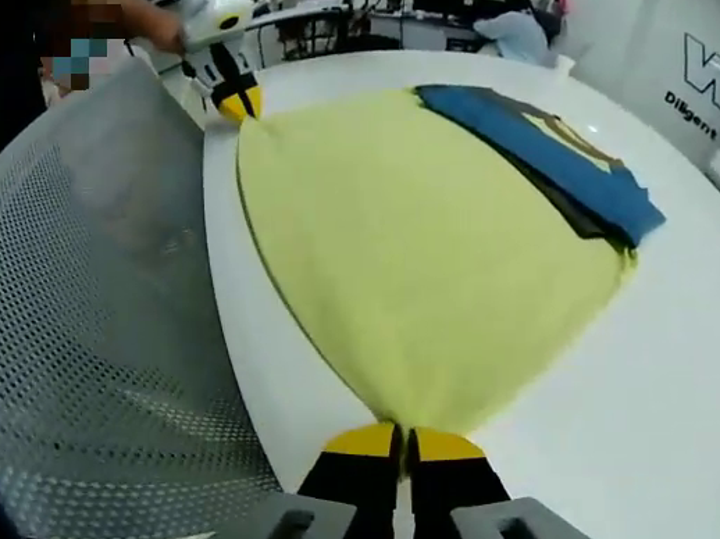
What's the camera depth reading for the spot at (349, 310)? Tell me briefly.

Depth: 15.4 cm.

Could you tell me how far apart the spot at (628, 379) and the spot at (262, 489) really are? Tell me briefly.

It's about 21.2 cm.

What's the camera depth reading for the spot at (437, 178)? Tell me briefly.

22.4 cm from the camera.

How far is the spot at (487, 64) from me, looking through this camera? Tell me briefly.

Close to 56.9 cm.

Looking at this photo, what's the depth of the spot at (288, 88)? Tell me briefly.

39.7 cm or so.

